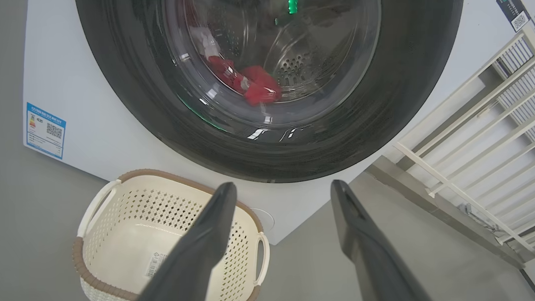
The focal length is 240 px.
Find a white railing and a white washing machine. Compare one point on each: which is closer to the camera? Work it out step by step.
White railing: at (505, 180), depth: about 157.9 cm
White washing machine: at (331, 42), depth: about 39.3 cm
Comparison: 39.3 < 157.9
Closer: white washing machine
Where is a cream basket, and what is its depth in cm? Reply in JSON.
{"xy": [144, 210], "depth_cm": 50.0}
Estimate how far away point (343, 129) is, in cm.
42.8
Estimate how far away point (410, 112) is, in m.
0.379
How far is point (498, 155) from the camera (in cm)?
148.3
